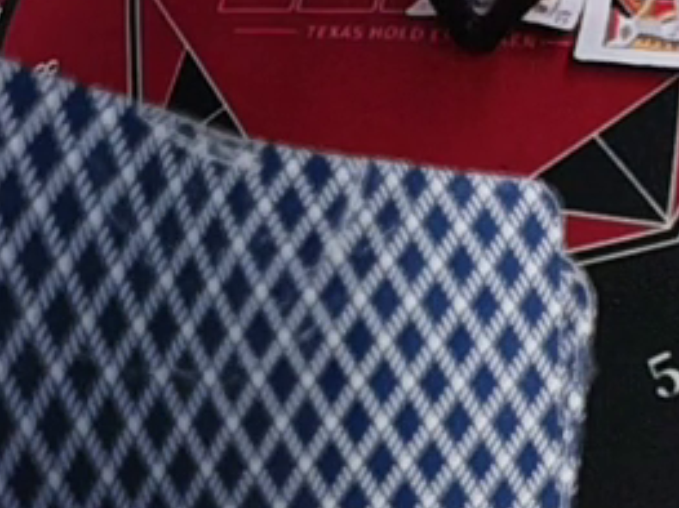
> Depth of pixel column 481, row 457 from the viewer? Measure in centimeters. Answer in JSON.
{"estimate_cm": 6.8}
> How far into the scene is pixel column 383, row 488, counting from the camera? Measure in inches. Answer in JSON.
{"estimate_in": 2.5}
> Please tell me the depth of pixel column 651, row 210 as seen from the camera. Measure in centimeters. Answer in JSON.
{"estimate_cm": 27.9}
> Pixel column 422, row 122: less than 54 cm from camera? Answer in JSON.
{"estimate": true}
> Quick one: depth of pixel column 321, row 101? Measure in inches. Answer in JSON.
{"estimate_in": 13.2}
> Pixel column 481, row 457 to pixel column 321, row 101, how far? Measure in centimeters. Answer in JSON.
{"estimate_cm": 27.9}
